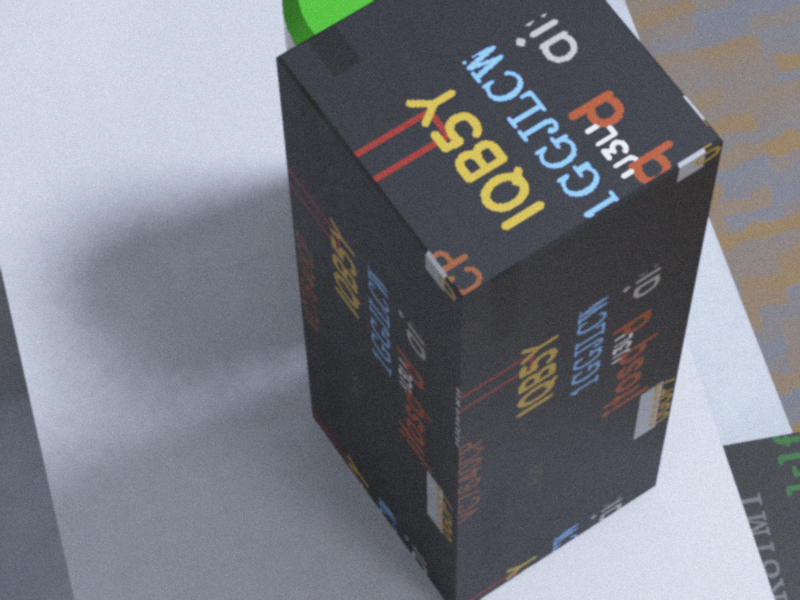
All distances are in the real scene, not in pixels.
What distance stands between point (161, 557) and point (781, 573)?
39.8 cm

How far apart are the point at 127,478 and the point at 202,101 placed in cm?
12.2

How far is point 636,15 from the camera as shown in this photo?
1945 mm

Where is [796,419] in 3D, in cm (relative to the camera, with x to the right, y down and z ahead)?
(26.4, 8.0, 180.7)

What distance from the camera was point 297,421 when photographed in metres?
0.763

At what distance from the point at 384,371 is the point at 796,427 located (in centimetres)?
118.1

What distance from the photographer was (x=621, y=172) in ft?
1.878

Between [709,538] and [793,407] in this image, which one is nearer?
[709,538]

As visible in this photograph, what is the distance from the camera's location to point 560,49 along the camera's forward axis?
0.586m

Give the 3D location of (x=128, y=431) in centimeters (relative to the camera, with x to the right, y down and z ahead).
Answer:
(-7.6, 3.7, 76.3)

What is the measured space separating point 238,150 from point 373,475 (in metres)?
0.121

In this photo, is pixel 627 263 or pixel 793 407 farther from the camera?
pixel 793 407

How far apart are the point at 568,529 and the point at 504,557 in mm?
24

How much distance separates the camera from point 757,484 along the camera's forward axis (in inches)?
43.09

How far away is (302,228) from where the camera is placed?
65.1 cm

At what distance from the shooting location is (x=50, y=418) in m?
0.765

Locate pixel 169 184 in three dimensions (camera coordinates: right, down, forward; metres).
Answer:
(-0.068, -0.034, 0.797)

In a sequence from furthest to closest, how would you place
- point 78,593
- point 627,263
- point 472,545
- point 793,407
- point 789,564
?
point 793,407
point 789,564
point 78,593
point 472,545
point 627,263

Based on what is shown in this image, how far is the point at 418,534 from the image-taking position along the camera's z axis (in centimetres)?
72.3

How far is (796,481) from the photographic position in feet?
3.592

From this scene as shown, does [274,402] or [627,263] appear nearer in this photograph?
[627,263]

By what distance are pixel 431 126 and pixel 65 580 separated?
58.2 cm

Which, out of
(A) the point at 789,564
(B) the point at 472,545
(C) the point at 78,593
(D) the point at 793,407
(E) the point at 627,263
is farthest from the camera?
(D) the point at 793,407
